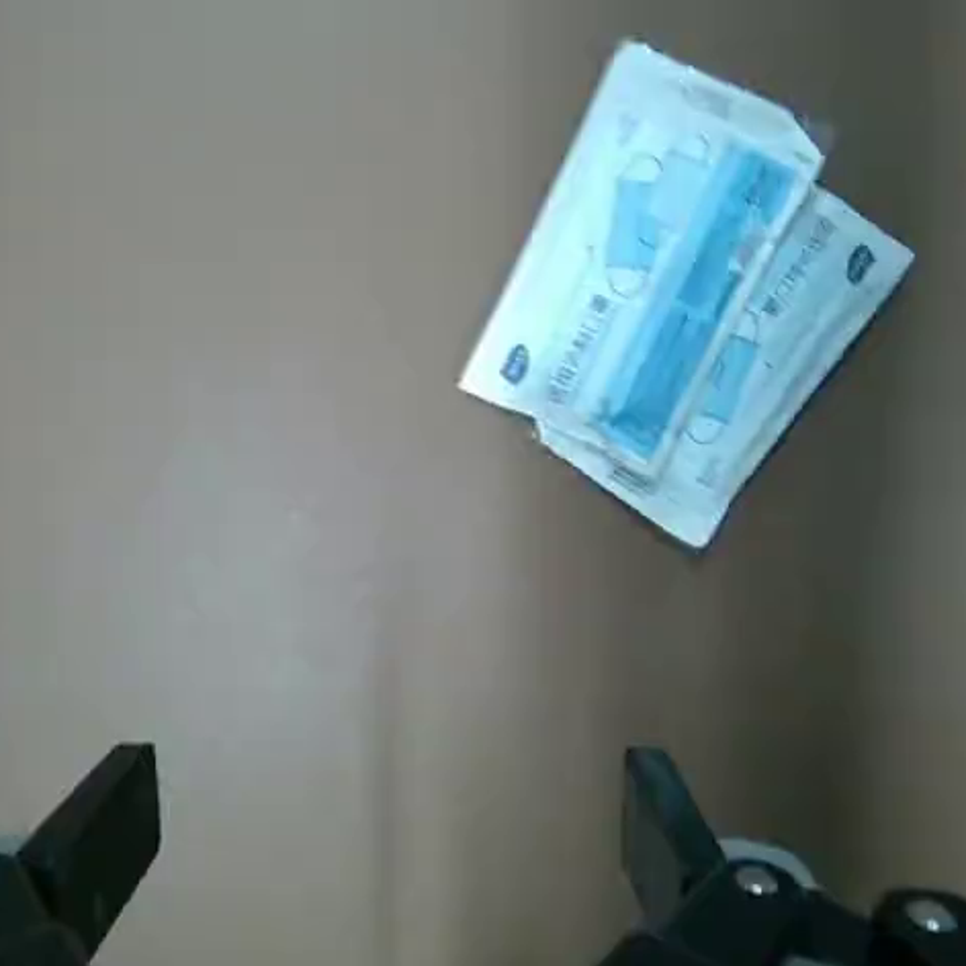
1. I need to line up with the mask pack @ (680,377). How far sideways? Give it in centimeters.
16.2 cm to the right
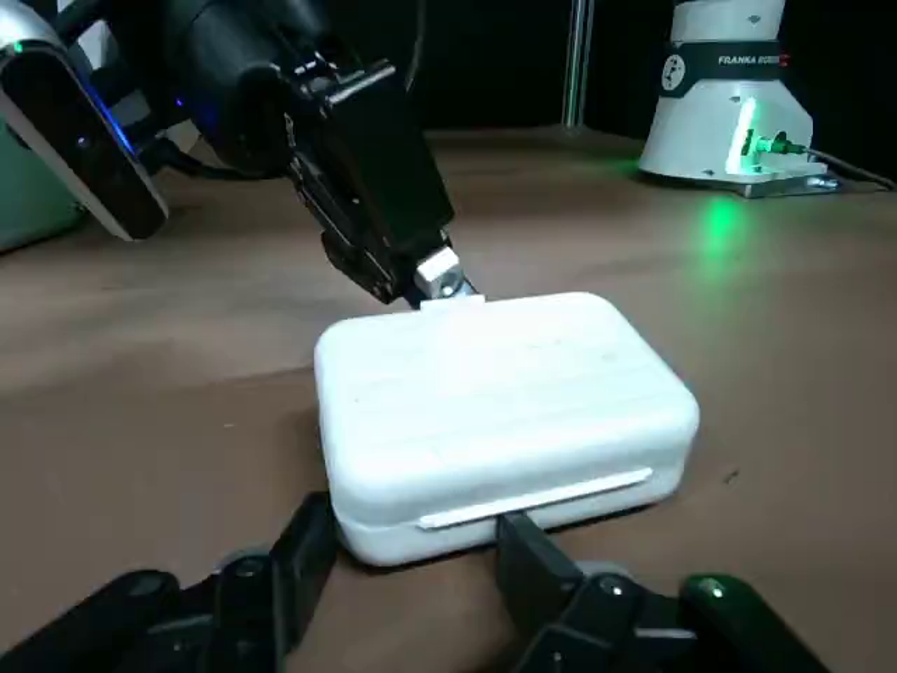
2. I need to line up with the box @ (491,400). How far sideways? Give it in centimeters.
1.9 cm to the right
